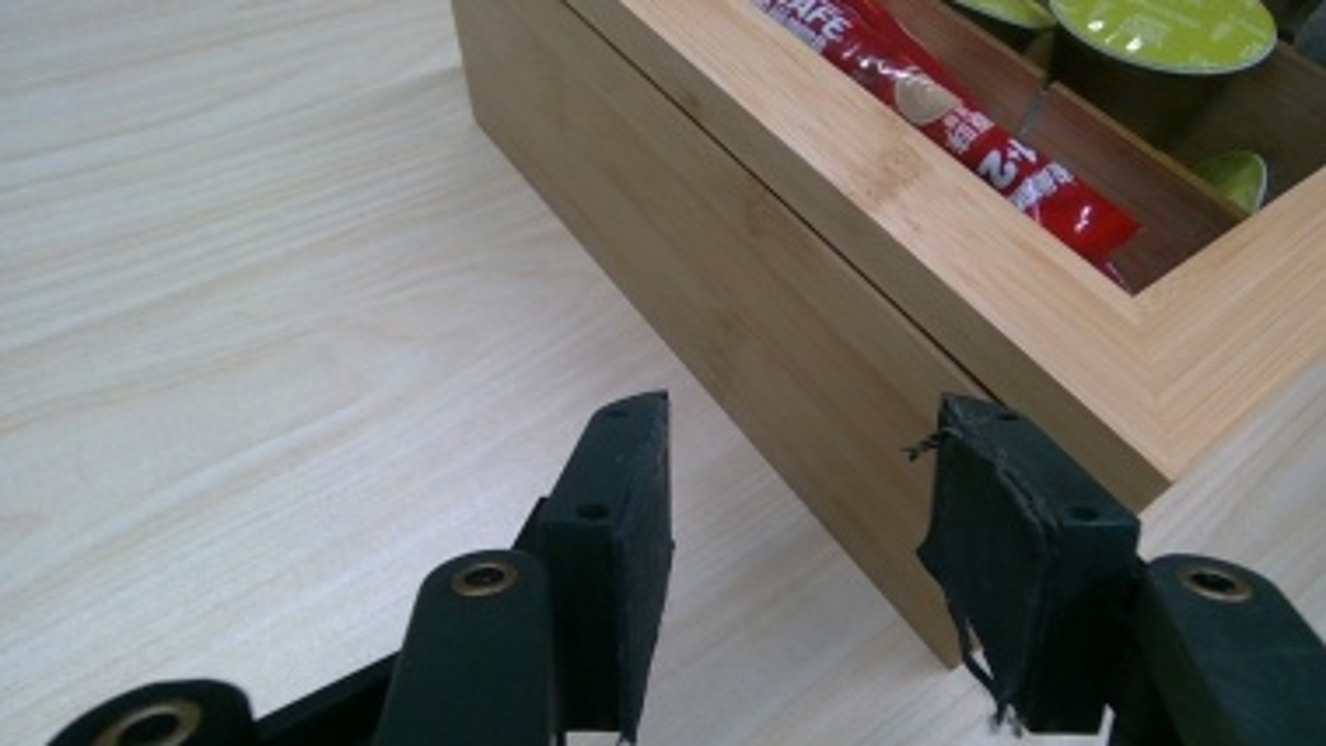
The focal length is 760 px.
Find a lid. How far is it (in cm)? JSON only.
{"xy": [1180, 36], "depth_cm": 17.7}
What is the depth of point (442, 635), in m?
0.063
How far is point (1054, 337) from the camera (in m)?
0.111
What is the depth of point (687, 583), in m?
0.175
